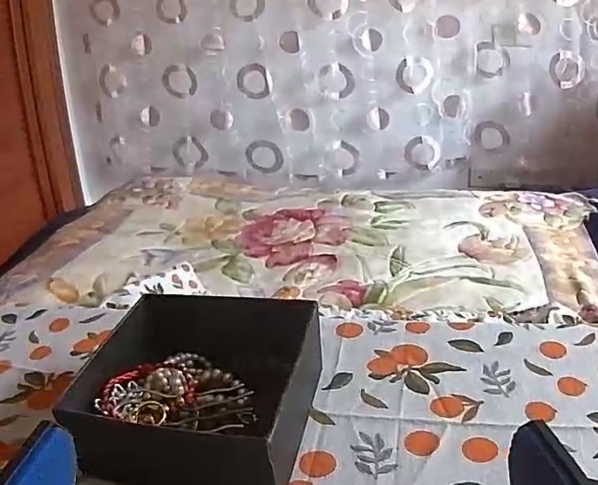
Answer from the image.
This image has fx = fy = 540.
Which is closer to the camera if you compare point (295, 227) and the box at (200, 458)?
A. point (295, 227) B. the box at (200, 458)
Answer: B.
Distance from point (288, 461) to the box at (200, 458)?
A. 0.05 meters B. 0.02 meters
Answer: A.
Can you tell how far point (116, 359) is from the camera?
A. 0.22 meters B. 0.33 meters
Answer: B.
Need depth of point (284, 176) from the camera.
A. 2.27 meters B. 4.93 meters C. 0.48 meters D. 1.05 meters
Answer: A.
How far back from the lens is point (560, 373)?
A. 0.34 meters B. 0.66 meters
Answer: A.
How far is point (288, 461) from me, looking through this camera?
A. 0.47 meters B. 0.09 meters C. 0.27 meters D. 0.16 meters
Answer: C.
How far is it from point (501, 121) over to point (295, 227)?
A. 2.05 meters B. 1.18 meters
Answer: B.
